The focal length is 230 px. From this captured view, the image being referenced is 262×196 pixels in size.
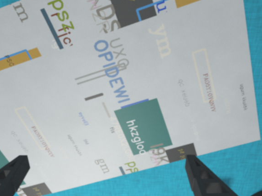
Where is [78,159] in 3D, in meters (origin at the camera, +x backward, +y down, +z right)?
(-0.270, 0.071, -0.060)

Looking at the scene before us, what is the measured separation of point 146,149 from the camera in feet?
0.861

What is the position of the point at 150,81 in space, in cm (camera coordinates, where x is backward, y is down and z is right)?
(-22.4, -1.6, 1.9)

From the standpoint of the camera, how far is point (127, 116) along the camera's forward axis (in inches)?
9.56

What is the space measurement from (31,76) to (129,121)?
0.105 m

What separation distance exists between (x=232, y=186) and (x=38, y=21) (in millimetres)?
284

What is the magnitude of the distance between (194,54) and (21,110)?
181 mm

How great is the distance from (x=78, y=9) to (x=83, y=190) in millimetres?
215

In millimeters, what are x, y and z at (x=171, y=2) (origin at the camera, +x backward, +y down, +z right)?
(-191, -79, 33)

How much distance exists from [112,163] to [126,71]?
0.116m

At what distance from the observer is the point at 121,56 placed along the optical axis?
0.699 ft

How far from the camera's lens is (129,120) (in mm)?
245

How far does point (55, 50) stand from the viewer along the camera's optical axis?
0.693 feet

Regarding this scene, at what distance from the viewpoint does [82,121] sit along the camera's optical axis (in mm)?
246

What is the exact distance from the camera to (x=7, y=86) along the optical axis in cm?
22.9

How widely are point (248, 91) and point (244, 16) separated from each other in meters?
0.074

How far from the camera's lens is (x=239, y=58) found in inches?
8.35

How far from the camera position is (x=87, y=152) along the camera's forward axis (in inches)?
10.44
